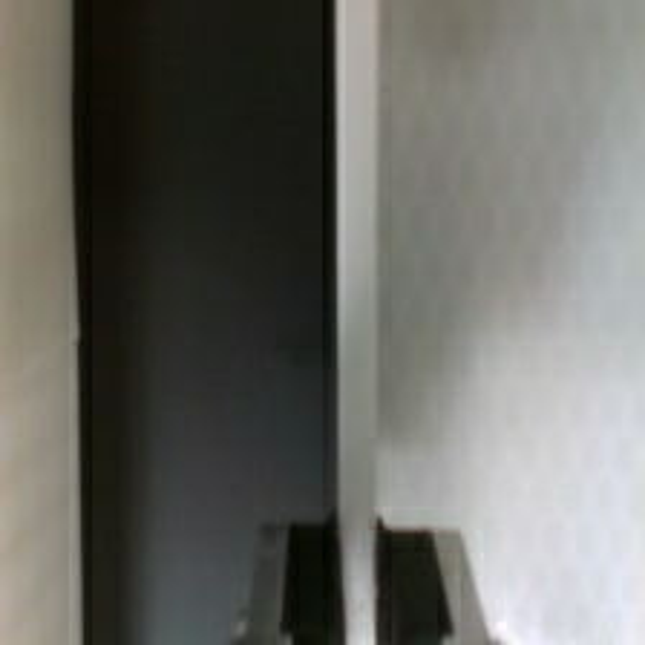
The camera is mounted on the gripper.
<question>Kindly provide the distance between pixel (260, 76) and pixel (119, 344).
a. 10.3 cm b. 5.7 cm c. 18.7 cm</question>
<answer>b. 5.7 cm</answer>
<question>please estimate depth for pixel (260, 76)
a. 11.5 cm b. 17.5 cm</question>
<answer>a. 11.5 cm</answer>
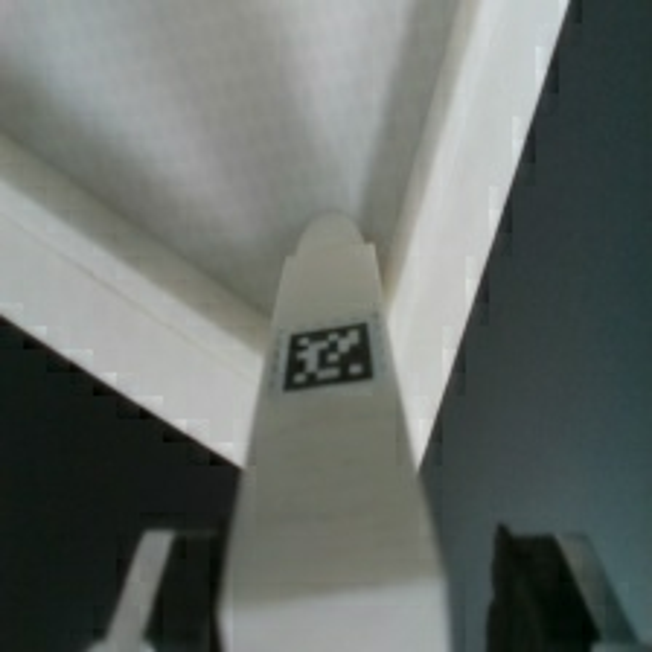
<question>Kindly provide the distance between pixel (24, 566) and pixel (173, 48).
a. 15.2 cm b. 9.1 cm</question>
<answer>a. 15.2 cm</answer>
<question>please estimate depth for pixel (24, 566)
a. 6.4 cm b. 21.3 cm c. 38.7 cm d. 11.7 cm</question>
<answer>b. 21.3 cm</answer>
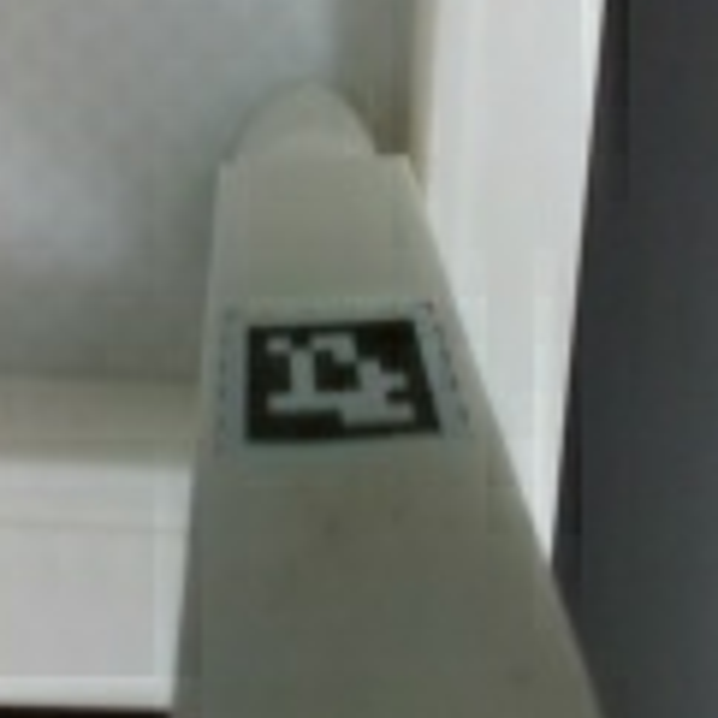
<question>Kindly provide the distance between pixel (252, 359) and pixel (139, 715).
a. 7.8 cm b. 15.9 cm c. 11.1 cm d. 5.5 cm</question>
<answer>c. 11.1 cm</answer>
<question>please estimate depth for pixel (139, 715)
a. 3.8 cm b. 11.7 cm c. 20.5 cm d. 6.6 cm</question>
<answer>c. 20.5 cm</answer>
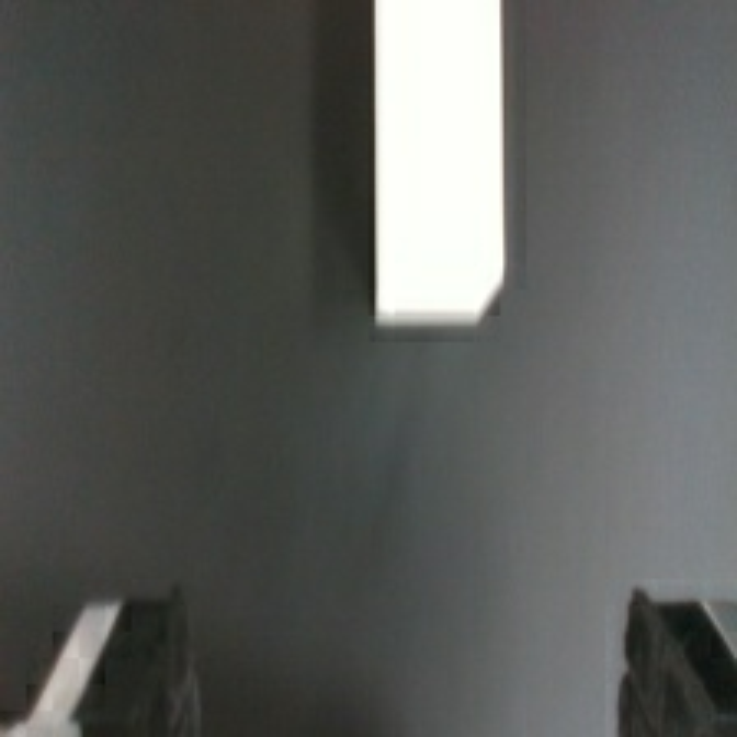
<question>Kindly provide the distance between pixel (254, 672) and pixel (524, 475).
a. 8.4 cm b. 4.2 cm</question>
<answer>a. 8.4 cm</answer>
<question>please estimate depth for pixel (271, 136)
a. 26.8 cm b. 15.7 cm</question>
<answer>b. 15.7 cm</answer>
